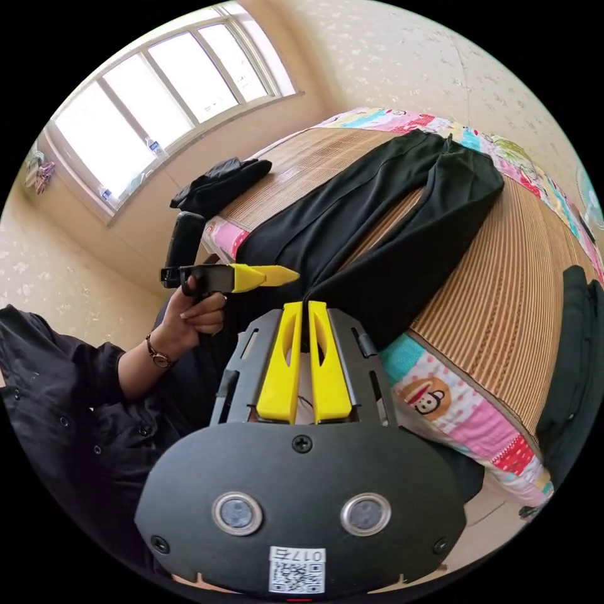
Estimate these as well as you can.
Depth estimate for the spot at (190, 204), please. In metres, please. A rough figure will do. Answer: approx. 0.45 metres
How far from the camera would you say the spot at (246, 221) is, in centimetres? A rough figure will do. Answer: approx. 41 centimetres
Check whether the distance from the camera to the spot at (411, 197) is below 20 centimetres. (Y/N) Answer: N
